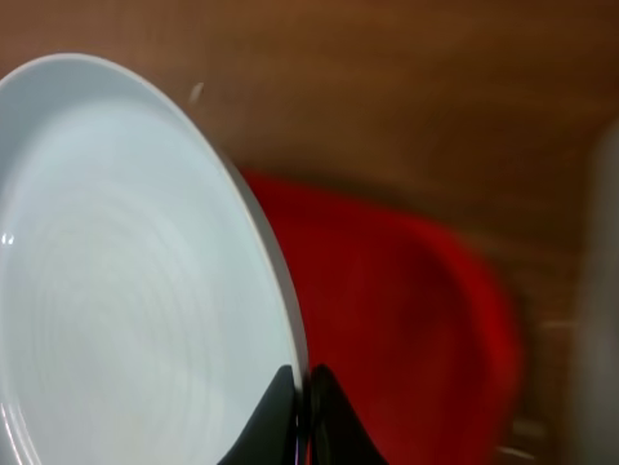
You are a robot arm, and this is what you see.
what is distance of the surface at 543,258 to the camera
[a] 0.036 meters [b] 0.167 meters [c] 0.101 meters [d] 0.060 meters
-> [b]
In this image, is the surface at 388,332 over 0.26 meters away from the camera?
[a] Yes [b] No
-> [b]
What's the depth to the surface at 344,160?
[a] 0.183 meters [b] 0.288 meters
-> [a]
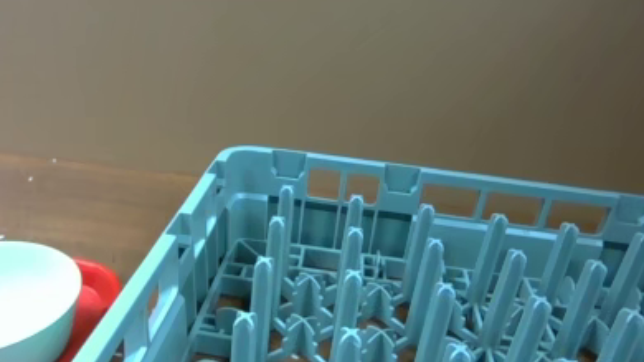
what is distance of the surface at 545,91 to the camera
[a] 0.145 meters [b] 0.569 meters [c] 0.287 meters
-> [b]
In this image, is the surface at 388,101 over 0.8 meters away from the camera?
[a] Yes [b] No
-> [b]
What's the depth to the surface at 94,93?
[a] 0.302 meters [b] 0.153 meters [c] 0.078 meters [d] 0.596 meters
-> [d]
